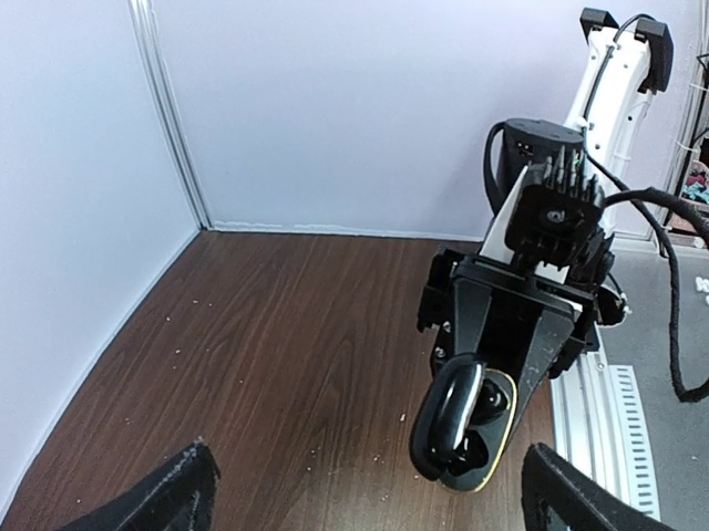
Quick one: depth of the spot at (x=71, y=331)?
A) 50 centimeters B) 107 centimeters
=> A)
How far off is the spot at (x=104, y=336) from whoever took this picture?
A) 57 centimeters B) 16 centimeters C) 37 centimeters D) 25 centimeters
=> A)
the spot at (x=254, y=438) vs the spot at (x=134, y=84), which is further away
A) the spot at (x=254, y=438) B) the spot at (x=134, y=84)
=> B)
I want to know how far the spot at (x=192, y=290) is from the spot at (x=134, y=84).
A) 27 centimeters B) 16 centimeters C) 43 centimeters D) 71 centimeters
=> C)
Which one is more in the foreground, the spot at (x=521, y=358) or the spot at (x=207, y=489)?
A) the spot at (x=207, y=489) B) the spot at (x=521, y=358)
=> A)
